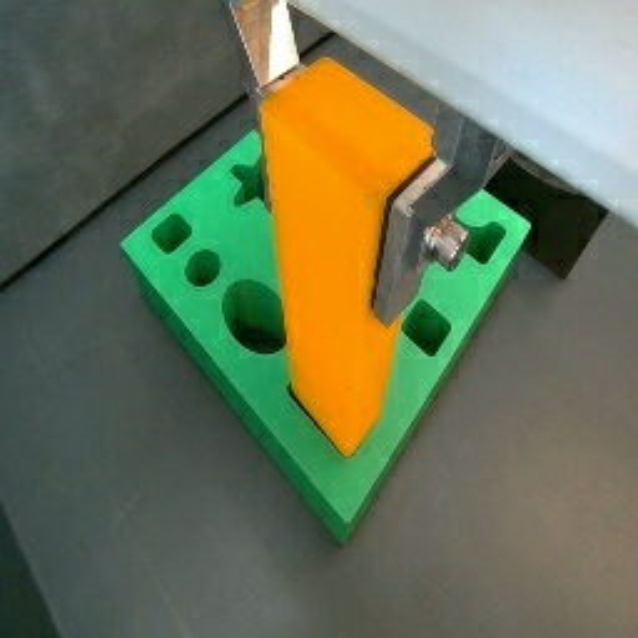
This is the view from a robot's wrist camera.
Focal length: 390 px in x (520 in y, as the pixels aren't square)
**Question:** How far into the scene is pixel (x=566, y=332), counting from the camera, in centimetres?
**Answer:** 31.9

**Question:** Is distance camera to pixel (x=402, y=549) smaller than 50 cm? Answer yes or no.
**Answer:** yes

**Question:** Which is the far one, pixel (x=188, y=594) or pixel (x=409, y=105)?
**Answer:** pixel (x=409, y=105)

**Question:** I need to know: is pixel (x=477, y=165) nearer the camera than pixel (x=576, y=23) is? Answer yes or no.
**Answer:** no

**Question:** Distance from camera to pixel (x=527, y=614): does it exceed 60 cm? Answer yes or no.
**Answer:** no

